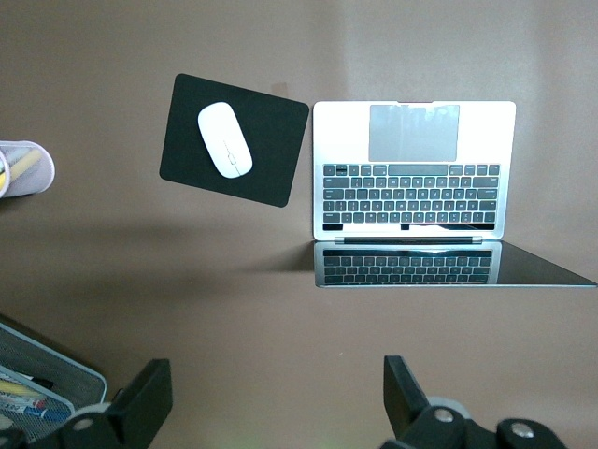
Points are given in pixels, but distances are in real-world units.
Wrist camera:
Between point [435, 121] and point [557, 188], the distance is 22.3 cm.
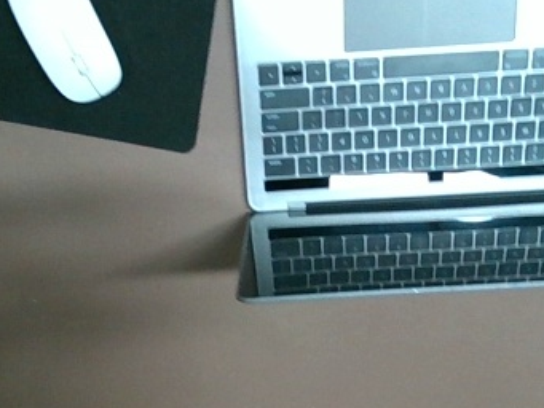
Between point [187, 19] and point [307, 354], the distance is 30.6 cm.
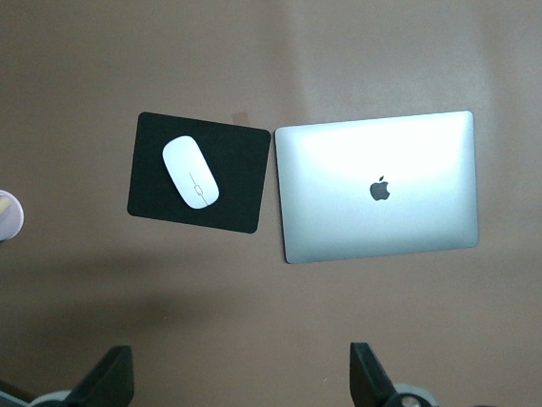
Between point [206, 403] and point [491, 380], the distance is 46.9 cm.
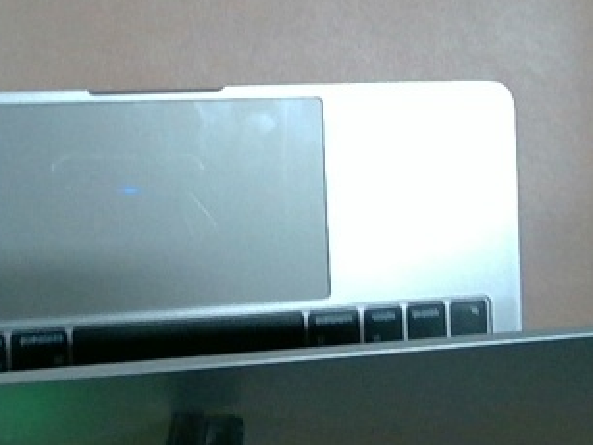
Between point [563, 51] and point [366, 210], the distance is 11.7 cm.
